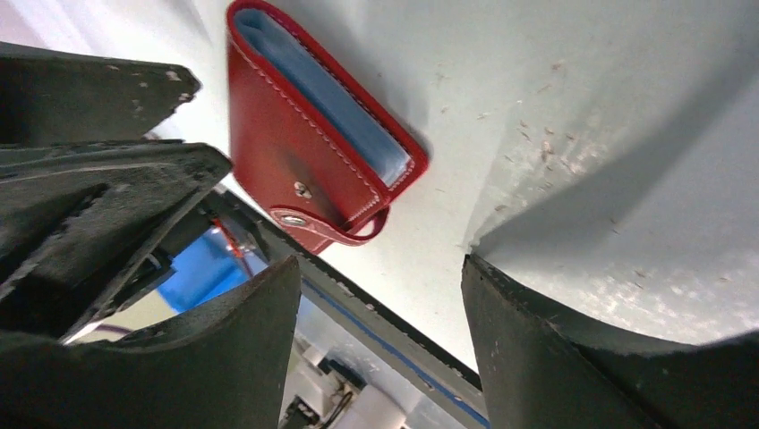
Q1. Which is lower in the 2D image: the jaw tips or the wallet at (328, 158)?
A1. the jaw tips

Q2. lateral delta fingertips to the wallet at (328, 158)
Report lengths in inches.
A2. left by 0.7

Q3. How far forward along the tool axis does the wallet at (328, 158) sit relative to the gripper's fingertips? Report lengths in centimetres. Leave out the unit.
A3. 1.0

